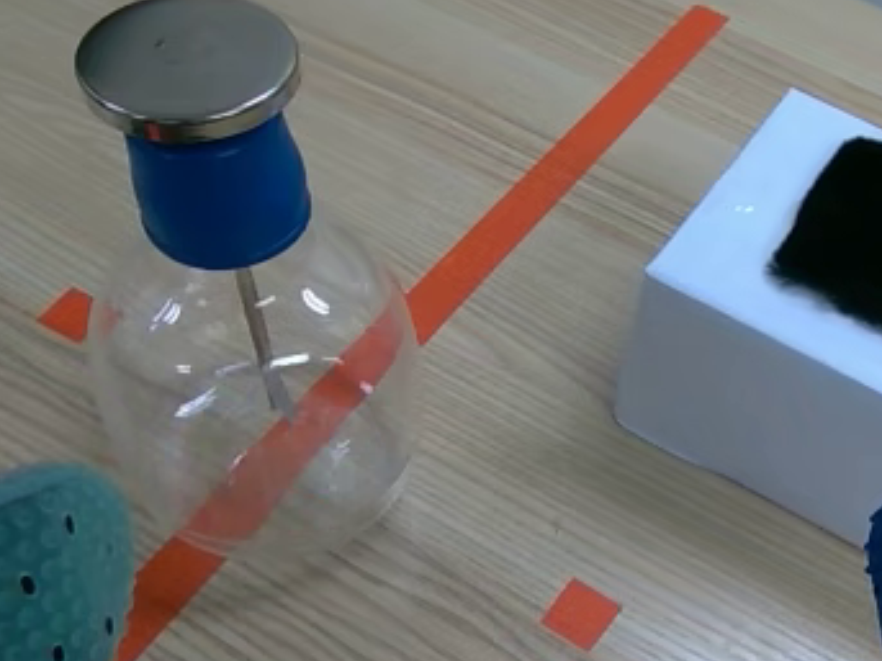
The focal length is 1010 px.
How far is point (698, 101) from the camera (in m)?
0.471
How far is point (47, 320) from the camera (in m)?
0.365
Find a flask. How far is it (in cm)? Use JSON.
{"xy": [253, 340], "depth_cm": 25.3}
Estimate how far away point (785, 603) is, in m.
0.338
